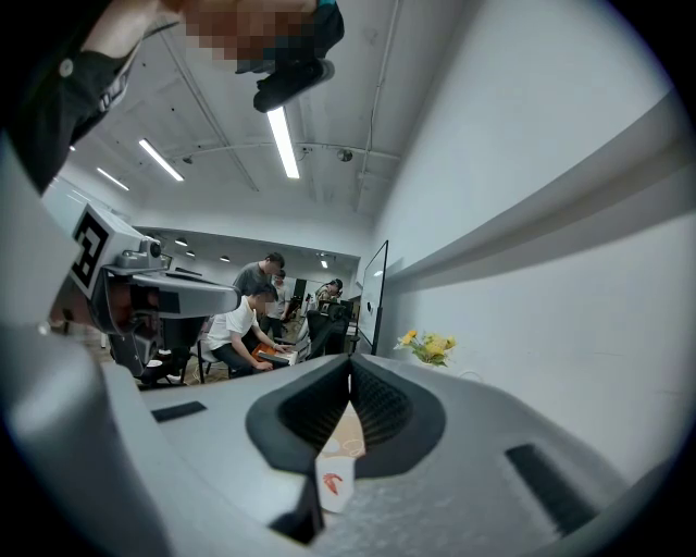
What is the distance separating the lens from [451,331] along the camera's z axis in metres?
0.806

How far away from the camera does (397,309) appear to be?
176.1 centimetres

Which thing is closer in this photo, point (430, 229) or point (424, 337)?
point (424, 337)

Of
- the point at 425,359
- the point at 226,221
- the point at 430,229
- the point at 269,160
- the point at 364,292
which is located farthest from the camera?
the point at 226,221

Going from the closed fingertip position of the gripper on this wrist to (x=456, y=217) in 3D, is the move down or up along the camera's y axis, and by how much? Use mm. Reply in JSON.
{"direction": "up", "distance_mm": 333}

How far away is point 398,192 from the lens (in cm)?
180.2

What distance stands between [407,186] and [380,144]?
0.832 meters

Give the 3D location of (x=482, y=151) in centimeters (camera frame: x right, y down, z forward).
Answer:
(55.9, -52.2, 47.8)

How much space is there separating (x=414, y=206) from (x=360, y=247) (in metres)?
2.276

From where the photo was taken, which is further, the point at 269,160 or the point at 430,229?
the point at 269,160

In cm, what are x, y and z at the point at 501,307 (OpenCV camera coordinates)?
(60.4, 12.8, 50.7)

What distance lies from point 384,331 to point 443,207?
1699 mm

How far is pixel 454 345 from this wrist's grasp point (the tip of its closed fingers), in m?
0.692

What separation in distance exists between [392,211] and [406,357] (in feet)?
5.570

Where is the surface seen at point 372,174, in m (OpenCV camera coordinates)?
(0.337, -1.516, 2.232)

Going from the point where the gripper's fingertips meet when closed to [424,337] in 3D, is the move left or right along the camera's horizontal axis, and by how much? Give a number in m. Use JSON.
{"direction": "right", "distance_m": 0.313}

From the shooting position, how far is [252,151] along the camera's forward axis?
234.0 centimetres

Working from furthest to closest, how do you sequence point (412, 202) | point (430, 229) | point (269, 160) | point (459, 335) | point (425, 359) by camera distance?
point (269, 160), point (412, 202), point (430, 229), point (459, 335), point (425, 359)

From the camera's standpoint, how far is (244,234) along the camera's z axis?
11.151ft

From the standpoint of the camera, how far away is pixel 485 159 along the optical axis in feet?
1.528

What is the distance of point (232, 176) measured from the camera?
317.3 centimetres

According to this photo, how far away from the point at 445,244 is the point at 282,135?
2.143m

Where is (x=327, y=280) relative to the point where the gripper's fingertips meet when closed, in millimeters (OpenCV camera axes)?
(-728, 114, 5266)

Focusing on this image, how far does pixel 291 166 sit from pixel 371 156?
1.154 meters

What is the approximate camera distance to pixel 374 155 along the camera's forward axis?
1.844 meters

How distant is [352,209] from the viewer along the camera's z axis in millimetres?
3616

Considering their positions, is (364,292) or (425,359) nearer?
(425,359)
